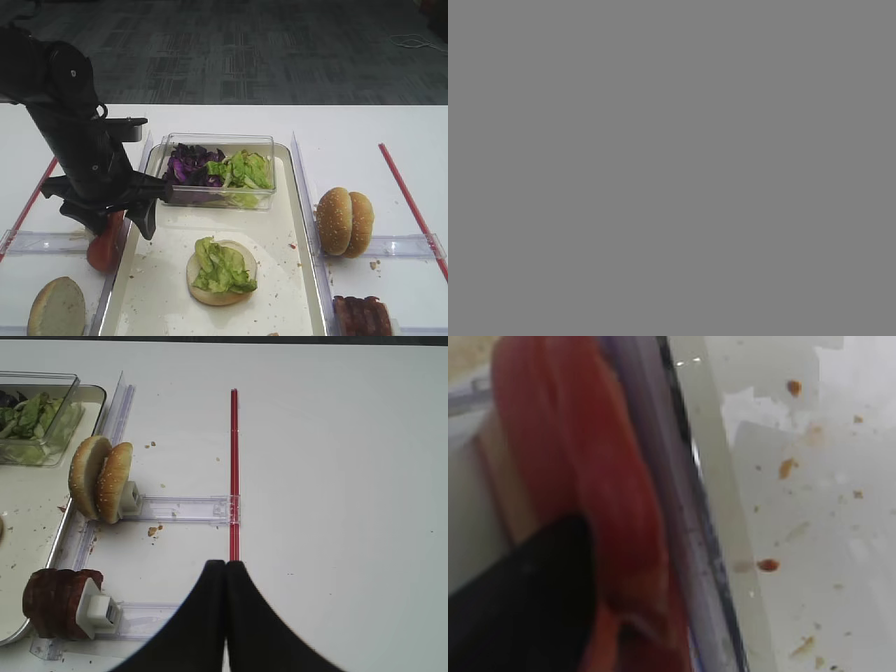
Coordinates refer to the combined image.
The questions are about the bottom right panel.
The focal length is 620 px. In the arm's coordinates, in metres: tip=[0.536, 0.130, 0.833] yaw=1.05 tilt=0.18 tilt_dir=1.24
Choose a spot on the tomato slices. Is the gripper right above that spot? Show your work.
Tomato slices: pixel (625, 507)
Going straight down, the gripper lands at: (721, 455)
Offset right in the picture ≈ -0.023 m
Offset up in the picture ≈ 0.019 m, after correcting for the viewing angle (in raw pixels, the point is below the landing spot)
Picture right, in the arm's axes = (cos(yaw), sin(yaw)) = (cos(1.05), sin(1.05)) = (0.498, 0.867)
Picture up, in the arm's axes = (-sin(yaw), cos(yaw)) = (-0.867, 0.498)
Move = offset right × picture right + offset up × picture up = -0.023 × (0.498, 0.867) + 0.019 × (-0.867, 0.498) = (-0.028, -0.010) m
Goal = tip + move = (0.536, 0.130) + (-0.028, -0.010) = (0.508, 0.120) m
Distance to move = √((-0.028)² + (-0.010)²) = 0.030 m
Lined up (within 0.02 m)? 0.030 ≥ 0.02, so no
